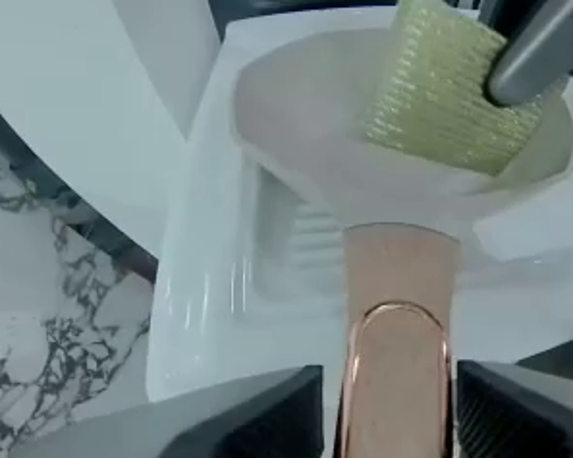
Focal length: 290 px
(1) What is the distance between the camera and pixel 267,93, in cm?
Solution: 29.2 cm from the camera.
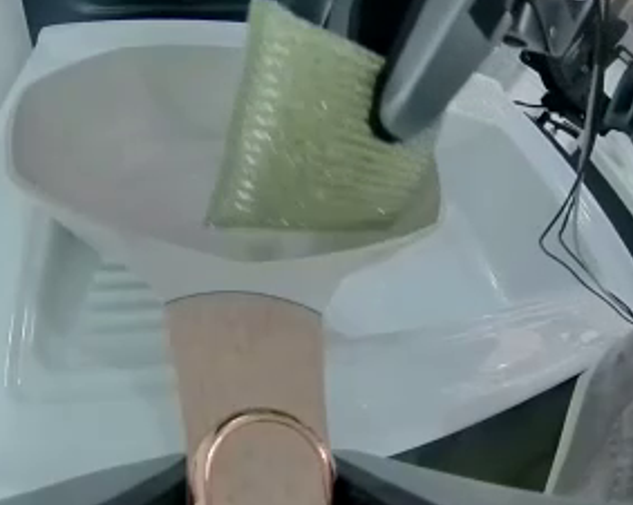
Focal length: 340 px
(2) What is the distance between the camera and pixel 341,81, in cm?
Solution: 12.8 cm from the camera.
